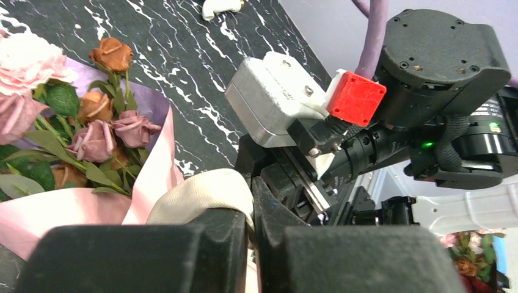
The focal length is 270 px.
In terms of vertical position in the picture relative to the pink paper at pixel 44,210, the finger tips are further up.
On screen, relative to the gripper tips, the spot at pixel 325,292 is lower.
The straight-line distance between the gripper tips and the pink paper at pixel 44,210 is 181 millimetres.
